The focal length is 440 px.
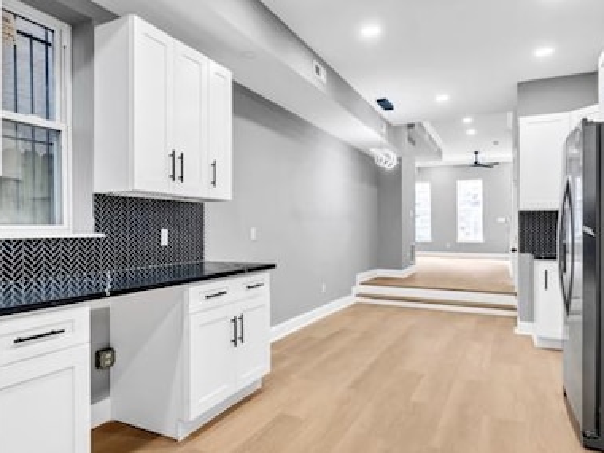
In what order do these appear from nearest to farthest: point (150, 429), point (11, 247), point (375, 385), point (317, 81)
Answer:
point (11, 247) < point (150, 429) < point (375, 385) < point (317, 81)

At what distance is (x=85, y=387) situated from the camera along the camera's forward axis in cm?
183

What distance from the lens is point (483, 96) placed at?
5.79 meters

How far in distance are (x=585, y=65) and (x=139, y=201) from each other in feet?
15.2

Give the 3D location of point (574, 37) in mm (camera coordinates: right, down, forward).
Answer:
(2385, -1660, 4049)

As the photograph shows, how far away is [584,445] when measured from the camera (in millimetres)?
2536

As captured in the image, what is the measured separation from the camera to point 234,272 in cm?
283

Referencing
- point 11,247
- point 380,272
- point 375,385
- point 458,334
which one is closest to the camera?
point 11,247

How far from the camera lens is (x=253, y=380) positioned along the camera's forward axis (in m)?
3.06

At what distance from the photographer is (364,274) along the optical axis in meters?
7.63

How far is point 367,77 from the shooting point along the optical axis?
5019mm

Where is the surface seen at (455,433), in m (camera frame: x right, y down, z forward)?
(0.92, 1.26, 2.69)

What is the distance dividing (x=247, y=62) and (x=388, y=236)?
5.37 m

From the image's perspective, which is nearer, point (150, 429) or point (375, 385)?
point (150, 429)

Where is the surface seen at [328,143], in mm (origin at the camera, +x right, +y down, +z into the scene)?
(352, -1162, 6244)

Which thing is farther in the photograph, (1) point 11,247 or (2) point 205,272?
(2) point 205,272

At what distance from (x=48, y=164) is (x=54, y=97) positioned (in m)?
0.42

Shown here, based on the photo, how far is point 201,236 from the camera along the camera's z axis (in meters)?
3.55

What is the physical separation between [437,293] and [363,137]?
260 centimetres

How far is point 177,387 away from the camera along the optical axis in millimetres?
2486

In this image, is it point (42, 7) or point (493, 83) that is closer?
point (42, 7)

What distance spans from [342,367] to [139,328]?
192cm

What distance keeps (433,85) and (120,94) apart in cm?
397
